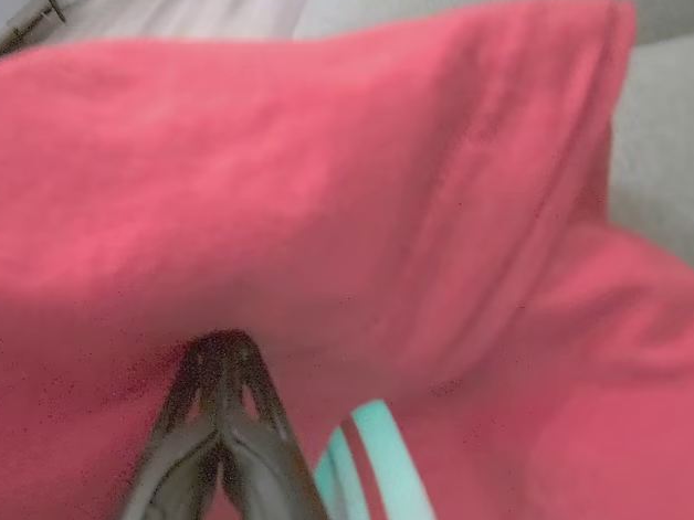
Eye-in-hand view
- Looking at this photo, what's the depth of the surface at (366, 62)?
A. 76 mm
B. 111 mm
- B. 111 mm
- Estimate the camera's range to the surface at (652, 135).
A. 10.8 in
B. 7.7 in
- B. 7.7 in
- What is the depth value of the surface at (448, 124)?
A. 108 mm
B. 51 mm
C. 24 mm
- A. 108 mm
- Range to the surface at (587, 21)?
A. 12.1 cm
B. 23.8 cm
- A. 12.1 cm
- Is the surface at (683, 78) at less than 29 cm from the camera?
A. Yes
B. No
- A. Yes
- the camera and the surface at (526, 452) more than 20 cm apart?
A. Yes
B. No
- B. No
